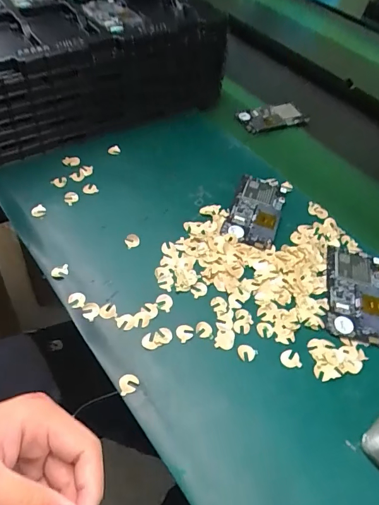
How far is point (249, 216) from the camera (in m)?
0.524
